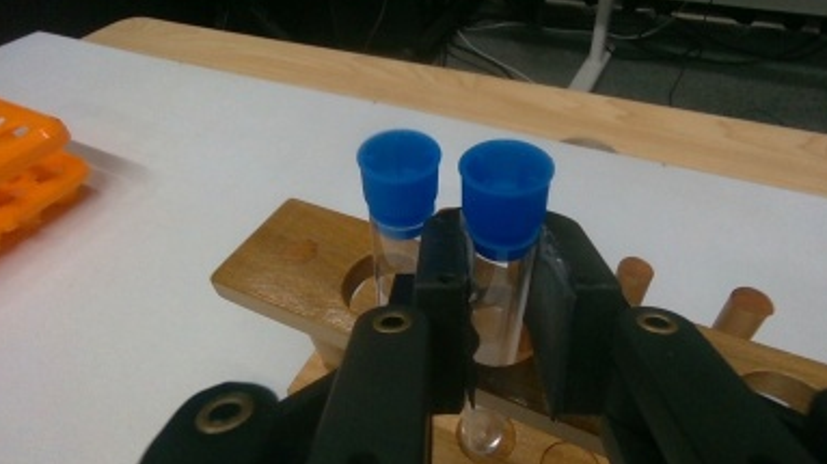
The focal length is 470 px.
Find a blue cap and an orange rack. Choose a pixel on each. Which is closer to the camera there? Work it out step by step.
Blue cap: pixel (504, 167), depth ≈ 7.4 cm
Orange rack: pixel (39, 175), depth ≈ 26.0 cm
Compare the depths: 7.4 < 26.0
Closer to the camera: blue cap
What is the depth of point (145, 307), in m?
0.225
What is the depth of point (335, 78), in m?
0.414
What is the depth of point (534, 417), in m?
0.084
